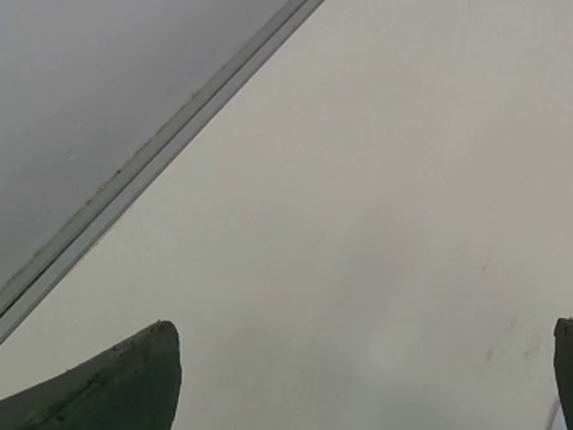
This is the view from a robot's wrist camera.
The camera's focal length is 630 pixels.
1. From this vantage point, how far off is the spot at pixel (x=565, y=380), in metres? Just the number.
0.132
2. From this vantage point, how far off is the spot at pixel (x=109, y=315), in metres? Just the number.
0.302
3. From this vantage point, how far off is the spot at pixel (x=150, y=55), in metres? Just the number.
0.423
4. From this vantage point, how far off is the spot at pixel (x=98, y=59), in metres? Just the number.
0.389
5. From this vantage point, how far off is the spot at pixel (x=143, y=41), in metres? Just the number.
0.414
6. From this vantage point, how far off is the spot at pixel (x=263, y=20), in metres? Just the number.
0.512
